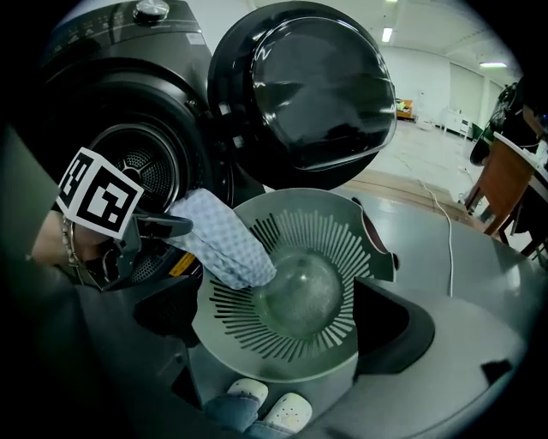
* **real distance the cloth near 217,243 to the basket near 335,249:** 30.4 cm
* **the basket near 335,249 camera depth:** 33.7 cm
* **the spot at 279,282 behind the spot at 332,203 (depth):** 17.6 cm
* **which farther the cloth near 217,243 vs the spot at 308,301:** the spot at 308,301
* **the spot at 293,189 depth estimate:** 28.9 cm
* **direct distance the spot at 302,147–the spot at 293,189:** 9.8 cm
